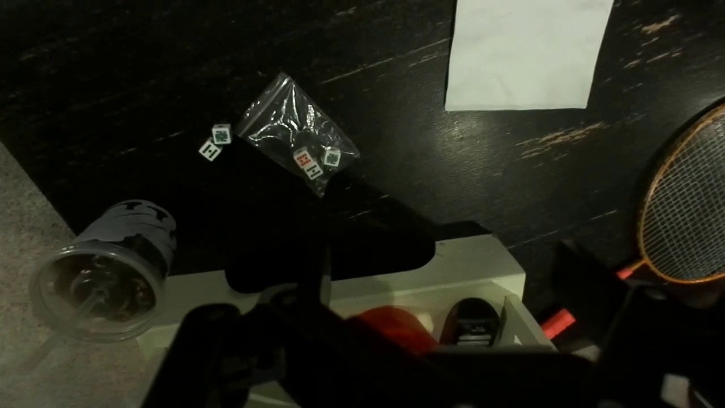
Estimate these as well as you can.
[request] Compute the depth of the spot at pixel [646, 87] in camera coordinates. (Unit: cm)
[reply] It's 46.8 cm away.
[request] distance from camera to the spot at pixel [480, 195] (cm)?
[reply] The spot at pixel [480, 195] sits about 50.4 cm away.
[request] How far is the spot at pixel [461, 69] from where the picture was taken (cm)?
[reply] It's roughly 42.7 cm from the lens.
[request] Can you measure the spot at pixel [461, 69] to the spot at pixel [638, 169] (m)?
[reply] 0.275 m or so.
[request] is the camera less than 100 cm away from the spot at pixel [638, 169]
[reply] yep
